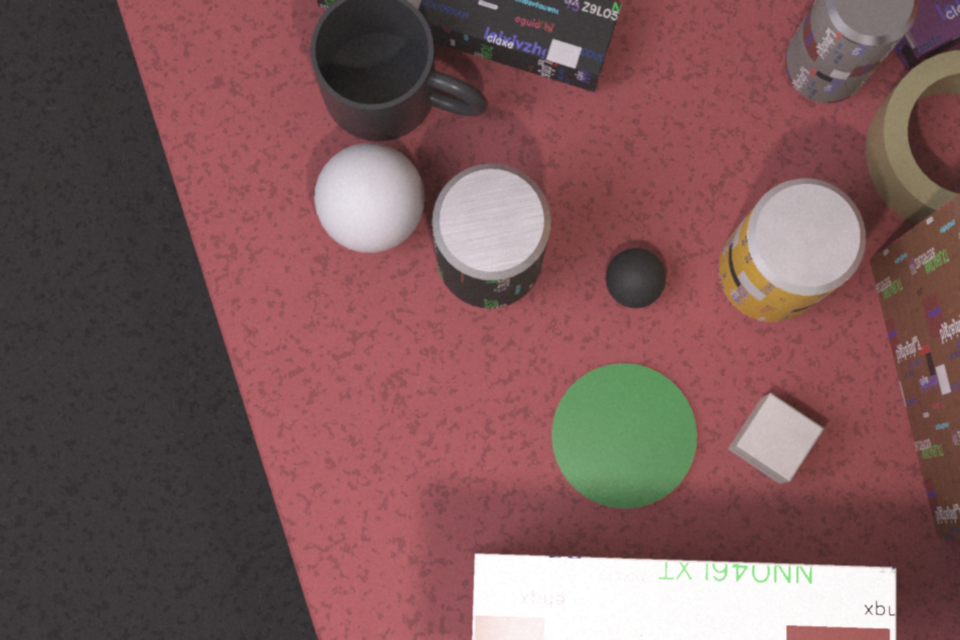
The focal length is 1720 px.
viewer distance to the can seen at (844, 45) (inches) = 38.4
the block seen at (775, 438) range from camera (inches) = 40.3
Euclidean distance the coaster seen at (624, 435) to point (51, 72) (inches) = 38.2
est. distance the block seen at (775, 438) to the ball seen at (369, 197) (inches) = 11.0
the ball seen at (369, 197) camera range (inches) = 39.9
